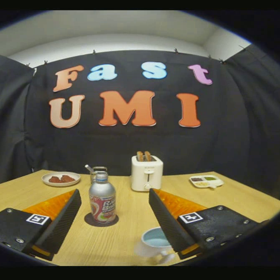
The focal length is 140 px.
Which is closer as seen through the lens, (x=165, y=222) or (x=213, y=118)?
(x=165, y=222)

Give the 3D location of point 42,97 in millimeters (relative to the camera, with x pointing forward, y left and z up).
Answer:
(948, 849, 454)

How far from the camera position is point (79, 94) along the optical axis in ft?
3.11

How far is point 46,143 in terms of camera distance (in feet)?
3.24

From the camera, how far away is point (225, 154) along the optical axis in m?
0.93

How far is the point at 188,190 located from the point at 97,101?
2.934 feet

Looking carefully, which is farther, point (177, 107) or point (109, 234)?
point (177, 107)

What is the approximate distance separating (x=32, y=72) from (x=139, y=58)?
3.540 feet

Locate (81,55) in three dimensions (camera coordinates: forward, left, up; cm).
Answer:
(92.4, 46.8, 88.4)

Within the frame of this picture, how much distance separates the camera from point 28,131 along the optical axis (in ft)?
3.16

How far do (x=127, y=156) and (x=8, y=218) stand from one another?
36.14 inches

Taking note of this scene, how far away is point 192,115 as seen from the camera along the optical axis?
92.2 cm

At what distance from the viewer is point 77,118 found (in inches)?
37.83

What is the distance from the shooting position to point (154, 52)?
3.027 feet

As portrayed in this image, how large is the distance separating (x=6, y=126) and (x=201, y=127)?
1569mm

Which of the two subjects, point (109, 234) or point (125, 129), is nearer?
point (109, 234)

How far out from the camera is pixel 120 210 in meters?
0.41
